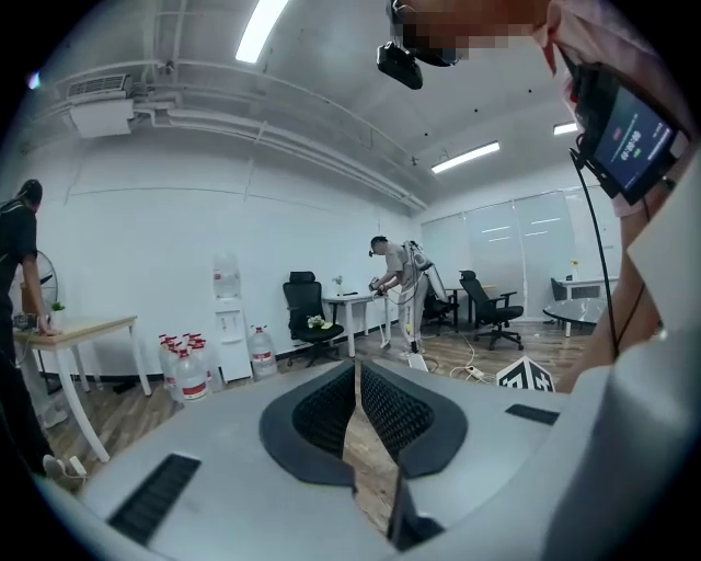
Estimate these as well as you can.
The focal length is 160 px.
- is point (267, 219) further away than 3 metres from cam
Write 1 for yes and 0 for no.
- 0
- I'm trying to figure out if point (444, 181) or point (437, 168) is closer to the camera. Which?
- Point (437, 168).
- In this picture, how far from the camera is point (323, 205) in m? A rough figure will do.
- 2.5 metres.
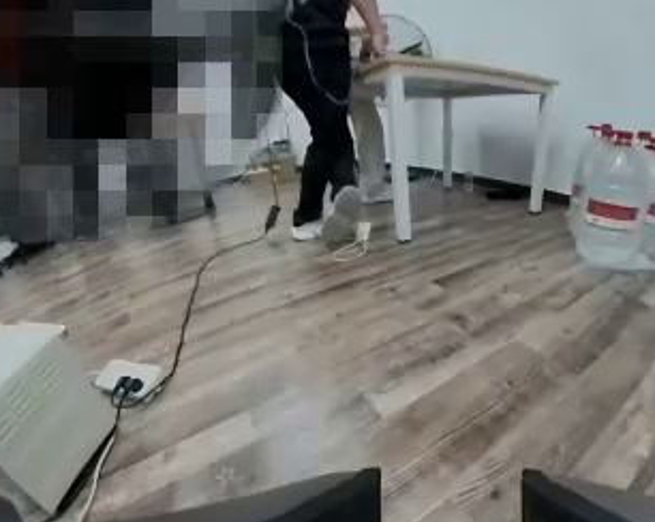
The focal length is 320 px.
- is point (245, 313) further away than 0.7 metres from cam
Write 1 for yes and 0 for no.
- 1
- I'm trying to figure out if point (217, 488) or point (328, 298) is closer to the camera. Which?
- Point (217, 488).
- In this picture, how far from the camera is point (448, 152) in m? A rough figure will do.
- 2.3 metres.
